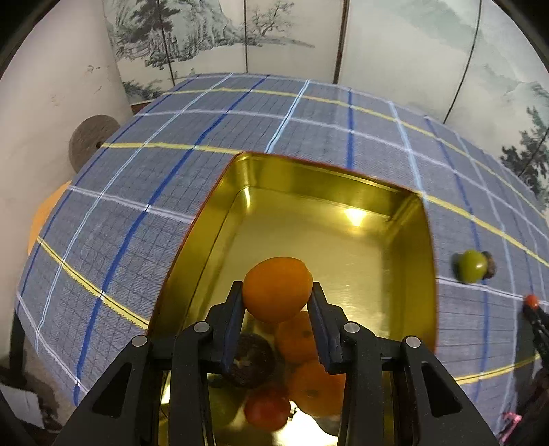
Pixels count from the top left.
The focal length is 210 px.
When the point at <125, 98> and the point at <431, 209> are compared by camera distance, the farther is the point at <125, 98>.
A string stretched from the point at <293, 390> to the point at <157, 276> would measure 144mm.
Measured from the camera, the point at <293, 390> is 100mm away.
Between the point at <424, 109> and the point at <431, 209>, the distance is 722mm.
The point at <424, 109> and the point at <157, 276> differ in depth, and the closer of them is the point at <157, 276>.
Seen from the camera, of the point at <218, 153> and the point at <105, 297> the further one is the point at <218, 153>.
